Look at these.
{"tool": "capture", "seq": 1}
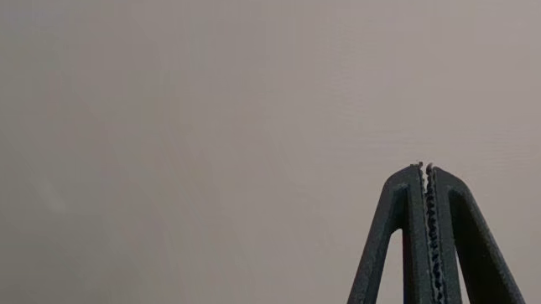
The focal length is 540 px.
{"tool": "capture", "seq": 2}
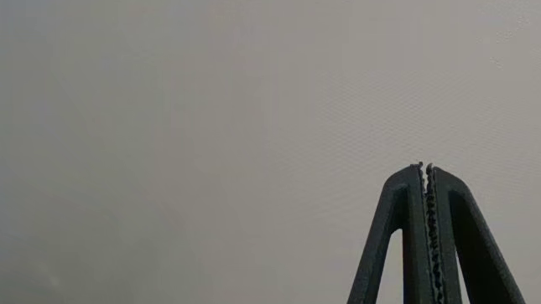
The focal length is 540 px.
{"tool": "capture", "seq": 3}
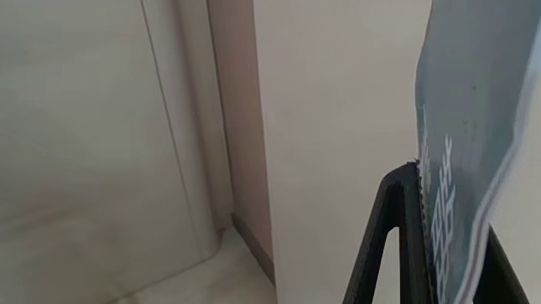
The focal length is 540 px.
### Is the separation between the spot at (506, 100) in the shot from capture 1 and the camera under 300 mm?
Nope.

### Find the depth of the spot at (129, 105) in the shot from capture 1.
Approximately 570 mm.

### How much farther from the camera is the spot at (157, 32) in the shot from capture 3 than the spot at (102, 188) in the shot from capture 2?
281 mm.

